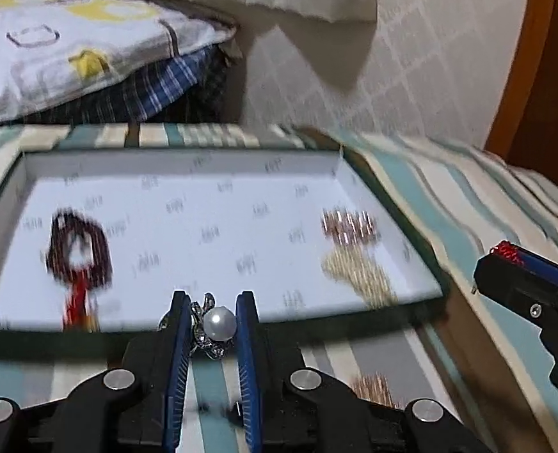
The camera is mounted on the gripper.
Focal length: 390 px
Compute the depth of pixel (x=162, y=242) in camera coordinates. Approx. 0.297 meters.
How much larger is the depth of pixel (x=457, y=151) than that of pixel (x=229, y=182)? Approx. 0.218 meters.
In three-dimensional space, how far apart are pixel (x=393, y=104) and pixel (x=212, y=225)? Approx. 0.741 meters.
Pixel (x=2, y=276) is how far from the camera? Approx. 0.230 meters.
